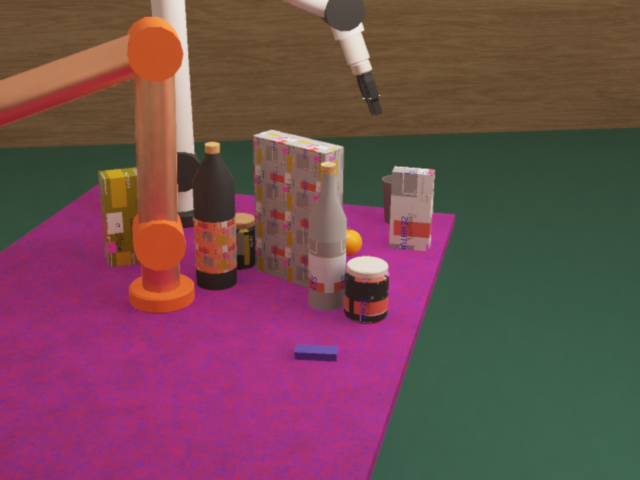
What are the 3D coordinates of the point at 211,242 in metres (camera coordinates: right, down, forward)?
(-0.227, 0.005, 2.003)

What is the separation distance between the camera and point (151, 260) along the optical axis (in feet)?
6.247

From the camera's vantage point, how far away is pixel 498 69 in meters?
5.705

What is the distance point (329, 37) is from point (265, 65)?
399 millimetres

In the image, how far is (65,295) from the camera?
2.017 m

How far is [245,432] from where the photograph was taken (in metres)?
1.552

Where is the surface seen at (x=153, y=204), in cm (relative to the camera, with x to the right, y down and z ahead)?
(-32.6, -7.0, 188.0)

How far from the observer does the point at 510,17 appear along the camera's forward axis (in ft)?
18.360

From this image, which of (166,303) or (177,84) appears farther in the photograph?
(177,84)

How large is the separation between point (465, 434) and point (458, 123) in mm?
3254

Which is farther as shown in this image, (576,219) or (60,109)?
(60,109)

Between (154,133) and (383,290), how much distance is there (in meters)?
0.537

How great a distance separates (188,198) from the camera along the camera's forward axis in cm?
238.0

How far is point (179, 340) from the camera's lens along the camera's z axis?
6.031 ft

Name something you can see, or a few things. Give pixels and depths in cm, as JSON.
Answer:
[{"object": "jar", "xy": [366, 290], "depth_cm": 187.3}, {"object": "bottle", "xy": [327, 246], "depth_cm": 190.8}]

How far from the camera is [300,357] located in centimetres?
177.1

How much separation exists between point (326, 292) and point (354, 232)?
0.988ft

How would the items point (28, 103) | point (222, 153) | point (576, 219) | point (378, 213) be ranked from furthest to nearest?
point (222, 153), point (576, 219), point (378, 213), point (28, 103)
